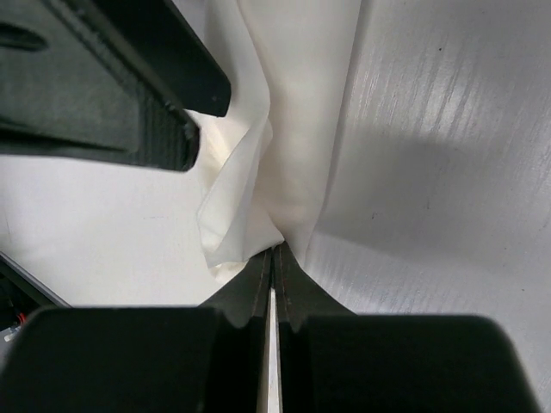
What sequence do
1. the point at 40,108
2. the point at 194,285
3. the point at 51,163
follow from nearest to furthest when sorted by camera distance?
the point at 40,108 < the point at 194,285 < the point at 51,163

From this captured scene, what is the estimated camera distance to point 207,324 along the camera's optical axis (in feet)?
0.111

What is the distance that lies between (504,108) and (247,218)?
109 millimetres

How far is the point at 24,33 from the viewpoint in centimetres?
7.6

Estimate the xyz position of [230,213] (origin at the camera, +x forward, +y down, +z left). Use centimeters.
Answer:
(16.0, 0.3, 2.3)

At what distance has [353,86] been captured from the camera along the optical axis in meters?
0.127

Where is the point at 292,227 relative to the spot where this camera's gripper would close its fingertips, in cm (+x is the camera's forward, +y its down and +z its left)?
(0.9, -0.8, -0.8)

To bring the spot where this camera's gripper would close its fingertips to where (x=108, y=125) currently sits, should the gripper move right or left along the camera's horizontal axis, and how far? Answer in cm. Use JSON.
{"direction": "left", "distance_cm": 4.1}

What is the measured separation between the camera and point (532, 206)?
107mm

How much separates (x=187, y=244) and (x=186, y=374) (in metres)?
0.186

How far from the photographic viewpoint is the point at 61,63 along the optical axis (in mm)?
78

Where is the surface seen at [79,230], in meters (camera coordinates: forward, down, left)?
(0.272, 0.019, 0.162)

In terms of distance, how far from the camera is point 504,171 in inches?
4.27

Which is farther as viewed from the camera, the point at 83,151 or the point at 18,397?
the point at 83,151

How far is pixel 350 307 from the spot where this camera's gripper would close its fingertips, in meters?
0.045

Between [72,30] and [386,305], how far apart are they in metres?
0.142

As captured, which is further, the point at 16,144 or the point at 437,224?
the point at 437,224

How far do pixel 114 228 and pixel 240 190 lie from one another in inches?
5.41

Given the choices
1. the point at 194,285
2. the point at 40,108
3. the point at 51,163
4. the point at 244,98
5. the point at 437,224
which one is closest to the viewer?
the point at 40,108

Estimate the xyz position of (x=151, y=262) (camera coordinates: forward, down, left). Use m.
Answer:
(0.234, 0.038, 0.089)

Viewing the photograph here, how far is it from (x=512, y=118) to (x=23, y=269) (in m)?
0.441

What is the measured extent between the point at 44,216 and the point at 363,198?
0.966 ft

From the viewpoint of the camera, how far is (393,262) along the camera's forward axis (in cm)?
13.7

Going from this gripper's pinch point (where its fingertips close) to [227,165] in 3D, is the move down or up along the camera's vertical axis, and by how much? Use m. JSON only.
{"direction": "up", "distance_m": 0.037}

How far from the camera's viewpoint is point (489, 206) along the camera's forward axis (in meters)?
0.113

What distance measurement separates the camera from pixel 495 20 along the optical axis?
0.326ft
